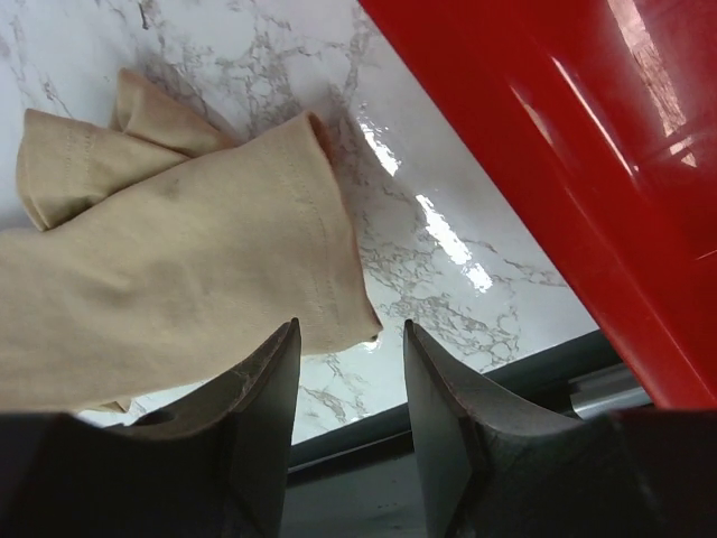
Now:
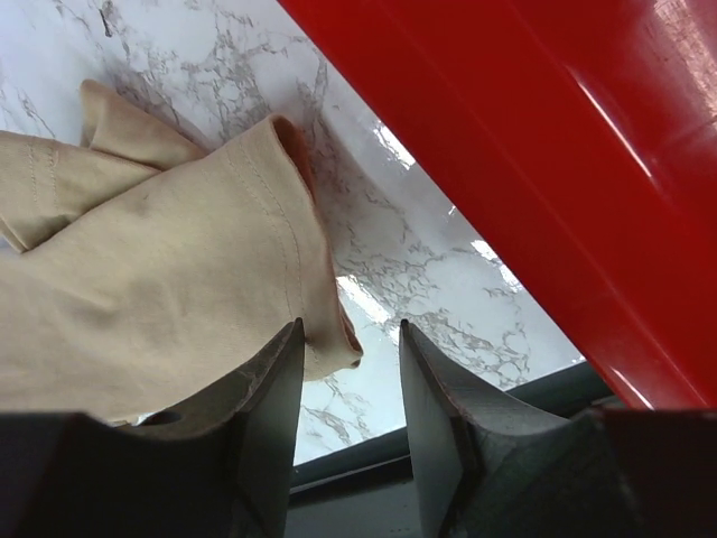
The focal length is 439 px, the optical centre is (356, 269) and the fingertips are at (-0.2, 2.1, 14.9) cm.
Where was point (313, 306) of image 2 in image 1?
[339, 284]
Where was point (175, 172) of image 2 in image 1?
[207, 159]
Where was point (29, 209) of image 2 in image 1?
[59, 188]
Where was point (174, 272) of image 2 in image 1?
[197, 254]
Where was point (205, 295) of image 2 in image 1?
[229, 275]
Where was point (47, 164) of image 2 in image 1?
[84, 146]
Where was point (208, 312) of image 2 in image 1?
[232, 291]
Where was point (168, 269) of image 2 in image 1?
[192, 251]
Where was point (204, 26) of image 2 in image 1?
[242, 26]
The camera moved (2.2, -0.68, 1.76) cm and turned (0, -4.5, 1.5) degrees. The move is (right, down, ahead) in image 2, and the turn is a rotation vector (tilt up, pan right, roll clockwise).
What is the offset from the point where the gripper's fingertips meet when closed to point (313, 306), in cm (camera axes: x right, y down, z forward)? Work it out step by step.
Same point in image 1: (339, 284)
Lens distortion: small
Without the rotation = (339, 284) rotated by (0, 4.5, -1.5) degrees = (374, 284)
Disparity in x = 374 - 313 = 61 px
Pixels from centre = 374 - 356 = 18 px
Depth = (focal length · move right - pixels from centre · move ahead) / disparity = (439 · 2.2 - 18 · 1.76) / 61 = (965.8 - 31.68) / 61 = 934.12 / 61 = 15.3 cm
Right of the camera = (x - centre x) · depth / focal length = (313 - 356) · 15.3 / 439 = -1.5 cm
Down from the camera = (y - centre y) · depth / focal length = (306 - 269) · 15.3 / 439 = 1.3 cm
Offset = (right, down, depth) - fingertips = (-1.5, 1.3, 15.3) - (-0.2, 2.1, 14.9) = (-1.3, -0.8, 0.4) cm
Between the fingers? maybe
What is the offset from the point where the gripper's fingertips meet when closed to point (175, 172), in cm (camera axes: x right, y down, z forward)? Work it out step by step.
Same point in image 1: (207, 159)
Lens distortion: small
Without the rotation = (207, 159) rotated by (0, 4.5, -1.5) degrees = (242, 165)
Disparity in x = 242 - 175 = 67 px
Pixels from centre = 242 - 356 = -114 px
Depth = (focal length · move right - pixels from centre · move ahead) / disparity = (439 · 2.2 - (-114) · 1.76) / 67 = (965.8 - (-200.64)) / 67 = 1166.44 / 67 = 17.4 cm
Right of the camera = (x - centre x) · depth / focal length = (175 - 356) · 17.4 / 439 = -7.2 cm
Down from the camera = (y - centre y) · depth / focal length = (172 - 269) · 17.4 / 439 = -3.8 cm
Offset = (right, down, depth) - fingertips = (-7.2, -3.8, 17.4) - (-0.2, 2.1, 14.9) = (-7.0, -5.9, 2.5) cm
Between the fingers? no
